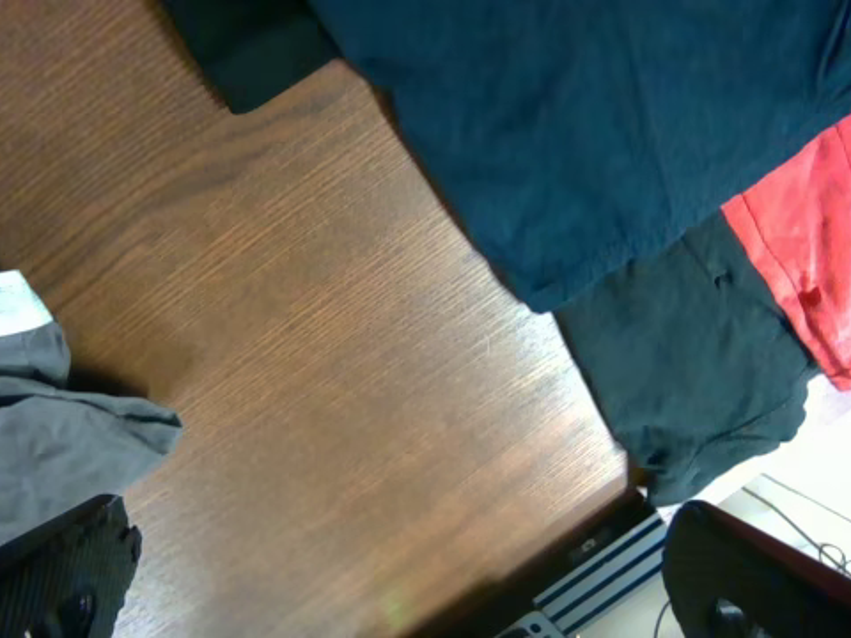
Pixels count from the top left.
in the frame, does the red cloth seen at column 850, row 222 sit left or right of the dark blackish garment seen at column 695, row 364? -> right
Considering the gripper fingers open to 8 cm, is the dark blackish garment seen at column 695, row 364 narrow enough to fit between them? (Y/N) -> N
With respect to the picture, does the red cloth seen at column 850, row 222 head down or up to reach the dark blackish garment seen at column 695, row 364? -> down
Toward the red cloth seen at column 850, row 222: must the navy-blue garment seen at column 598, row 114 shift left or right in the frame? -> right
